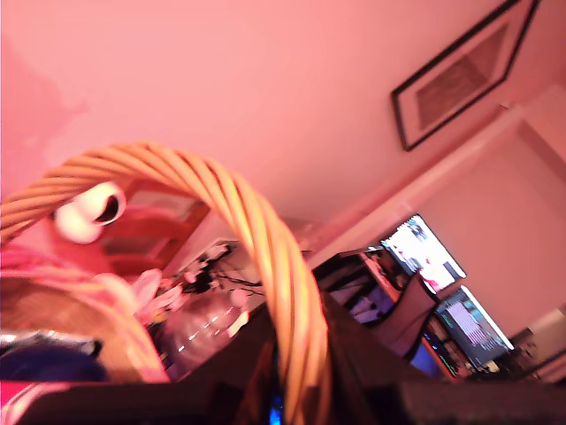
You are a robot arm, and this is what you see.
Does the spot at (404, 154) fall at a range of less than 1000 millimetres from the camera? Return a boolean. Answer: false
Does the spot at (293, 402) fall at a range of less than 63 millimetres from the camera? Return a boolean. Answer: false
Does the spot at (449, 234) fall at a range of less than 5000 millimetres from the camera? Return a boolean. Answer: true
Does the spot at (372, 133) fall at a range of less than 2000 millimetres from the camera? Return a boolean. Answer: true
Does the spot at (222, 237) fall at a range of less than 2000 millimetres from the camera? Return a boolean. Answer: true
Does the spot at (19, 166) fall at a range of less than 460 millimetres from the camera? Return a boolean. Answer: false
